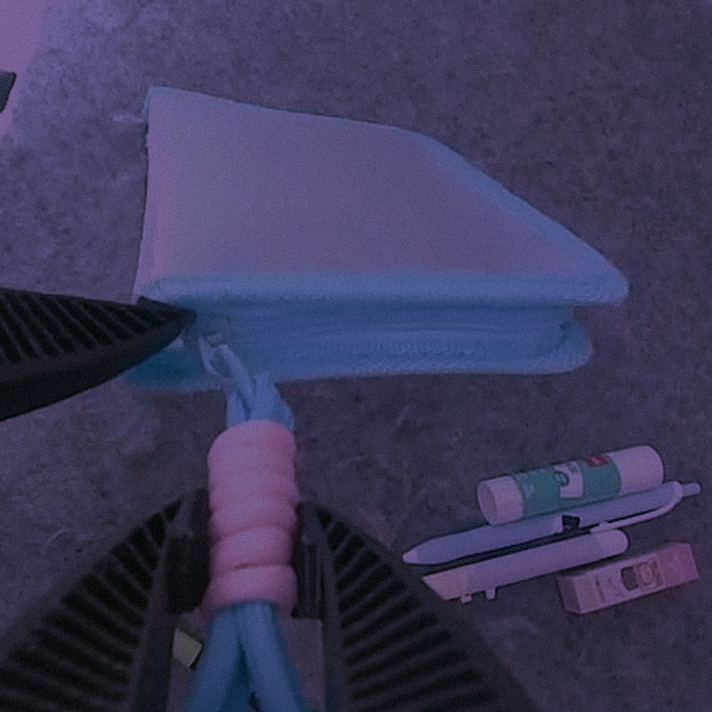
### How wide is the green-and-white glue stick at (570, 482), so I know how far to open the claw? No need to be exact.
18 millimeters

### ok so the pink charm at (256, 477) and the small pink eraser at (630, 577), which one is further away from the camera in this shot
the small pink eraser

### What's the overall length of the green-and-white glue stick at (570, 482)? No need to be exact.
86 millimeters

